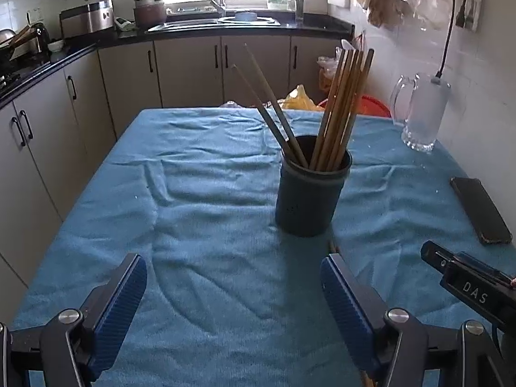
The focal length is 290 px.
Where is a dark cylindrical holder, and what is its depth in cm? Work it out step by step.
Pixel: (307, 194)
Edges: (278, 187), (339, 195)
Span in the image = √((339 − 278)² + (195 − 187)²) = 62 px
Actual span ≈ 7.0 cm
Distance = focal length × actual span ÷ span in the image = 290 × 7.0 ÷ 62 = 32.7 cm
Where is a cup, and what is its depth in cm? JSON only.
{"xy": [431, 94], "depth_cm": 44.2}
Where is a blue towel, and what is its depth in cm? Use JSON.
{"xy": [232, 375], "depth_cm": 21.1}
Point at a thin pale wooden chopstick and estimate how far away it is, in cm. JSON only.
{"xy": [297, 146], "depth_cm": 32.4}
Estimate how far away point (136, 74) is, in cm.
149.5
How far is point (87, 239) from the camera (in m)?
0.335
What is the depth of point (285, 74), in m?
1.464
